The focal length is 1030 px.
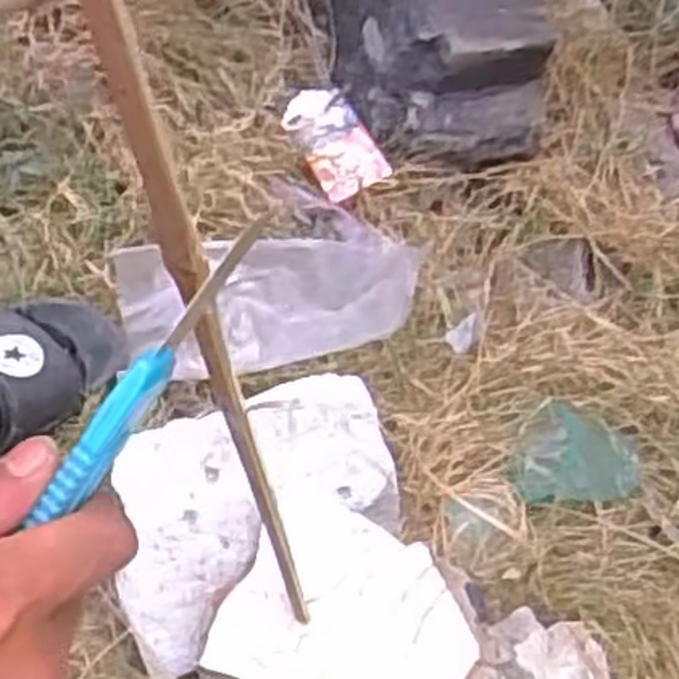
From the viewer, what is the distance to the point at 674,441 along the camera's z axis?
0.80 meters

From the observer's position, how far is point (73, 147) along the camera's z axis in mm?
842

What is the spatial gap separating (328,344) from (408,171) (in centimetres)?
18.3

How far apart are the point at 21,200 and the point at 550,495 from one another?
462mm

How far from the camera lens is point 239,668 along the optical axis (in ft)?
1.83

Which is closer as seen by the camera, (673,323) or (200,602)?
(200,602)

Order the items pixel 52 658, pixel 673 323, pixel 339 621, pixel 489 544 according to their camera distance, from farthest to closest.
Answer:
pixel 673 323 → pixel 489 544 → pixel 339 621 → pixel 52 658

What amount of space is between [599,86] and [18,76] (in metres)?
0.49

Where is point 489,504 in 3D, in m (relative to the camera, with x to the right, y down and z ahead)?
(0.106, 0.119, 0.754)

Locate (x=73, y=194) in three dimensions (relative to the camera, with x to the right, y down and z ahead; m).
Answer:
(-0.209, -0.113, 0.810)

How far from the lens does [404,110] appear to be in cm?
84.4

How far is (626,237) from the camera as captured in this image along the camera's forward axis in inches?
34.32

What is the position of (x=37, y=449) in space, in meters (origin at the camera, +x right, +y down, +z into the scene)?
(-0.080, 0.029, 0.266)

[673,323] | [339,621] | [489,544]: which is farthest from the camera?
[673,323]

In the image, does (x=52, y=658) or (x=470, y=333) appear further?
(x=470, y=333)

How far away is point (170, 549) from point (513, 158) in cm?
45.2

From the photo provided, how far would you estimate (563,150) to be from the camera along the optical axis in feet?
2.98

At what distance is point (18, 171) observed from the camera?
0.81 metres

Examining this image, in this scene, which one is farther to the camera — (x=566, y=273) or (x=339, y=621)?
(x=566, y=273)

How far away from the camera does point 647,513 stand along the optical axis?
769 millimetres

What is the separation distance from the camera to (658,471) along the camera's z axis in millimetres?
797

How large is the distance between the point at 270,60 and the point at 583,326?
326 mm

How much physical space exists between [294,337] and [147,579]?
22.3cm
